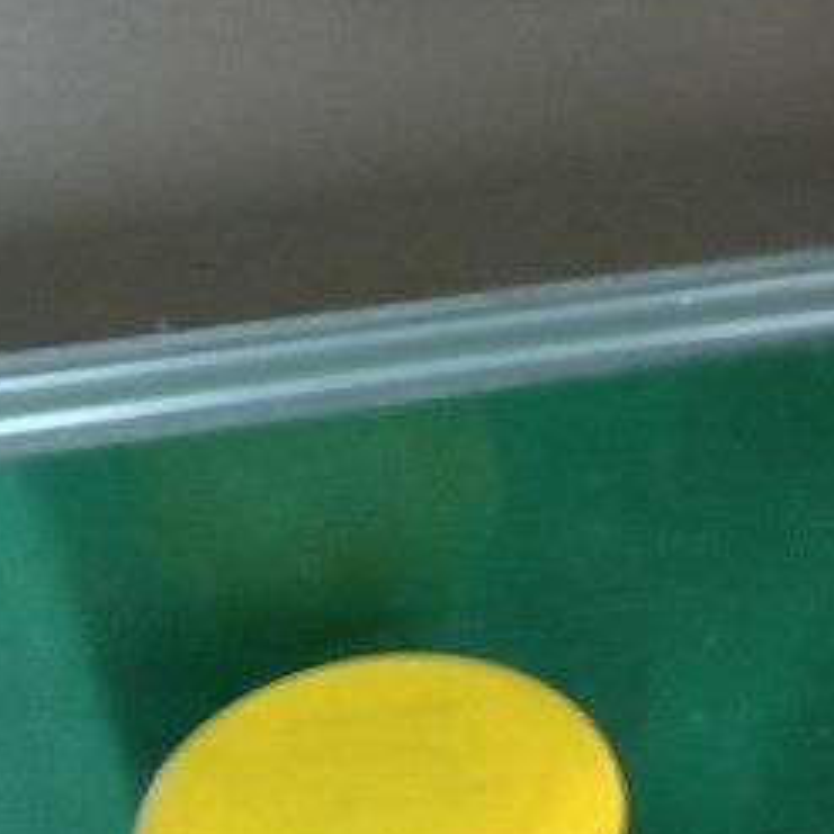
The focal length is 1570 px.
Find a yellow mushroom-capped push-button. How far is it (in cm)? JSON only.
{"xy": [379, 825], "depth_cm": 13.0}
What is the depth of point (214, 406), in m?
0.137
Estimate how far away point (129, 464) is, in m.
0.138
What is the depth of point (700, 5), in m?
0.192
